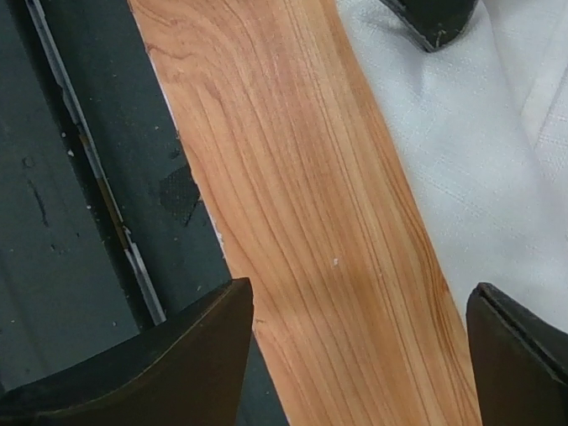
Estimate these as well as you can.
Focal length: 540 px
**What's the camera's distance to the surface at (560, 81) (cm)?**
around 17.7 cm

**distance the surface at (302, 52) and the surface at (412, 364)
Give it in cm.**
around 12.0 cm

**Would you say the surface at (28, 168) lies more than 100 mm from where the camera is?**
yes

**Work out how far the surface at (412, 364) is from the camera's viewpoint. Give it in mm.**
around 197 mm

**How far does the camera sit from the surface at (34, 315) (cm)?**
around 21.7 cm

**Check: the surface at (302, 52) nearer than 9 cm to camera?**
no

